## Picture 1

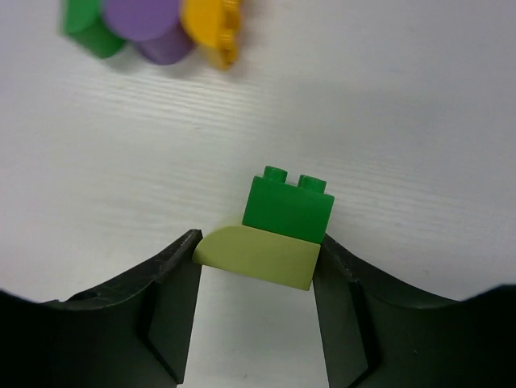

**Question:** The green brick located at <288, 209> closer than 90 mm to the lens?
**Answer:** no

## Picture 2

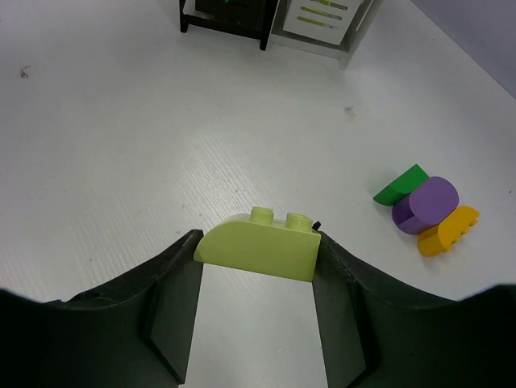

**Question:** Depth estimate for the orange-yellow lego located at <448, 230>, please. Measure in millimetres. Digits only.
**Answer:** 295

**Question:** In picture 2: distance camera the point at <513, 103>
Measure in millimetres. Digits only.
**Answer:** 444

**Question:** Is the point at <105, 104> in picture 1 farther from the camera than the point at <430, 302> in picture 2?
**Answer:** yes

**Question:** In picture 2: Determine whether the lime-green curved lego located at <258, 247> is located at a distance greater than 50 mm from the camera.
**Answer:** yes

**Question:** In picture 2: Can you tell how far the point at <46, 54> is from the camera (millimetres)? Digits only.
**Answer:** 339

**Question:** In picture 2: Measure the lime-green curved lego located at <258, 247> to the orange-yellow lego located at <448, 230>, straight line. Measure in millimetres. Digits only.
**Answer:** 247

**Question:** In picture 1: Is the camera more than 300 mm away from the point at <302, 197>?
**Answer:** no

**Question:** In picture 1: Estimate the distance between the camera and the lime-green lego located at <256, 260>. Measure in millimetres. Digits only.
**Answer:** 123

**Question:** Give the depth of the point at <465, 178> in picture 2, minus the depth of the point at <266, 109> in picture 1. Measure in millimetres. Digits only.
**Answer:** 194

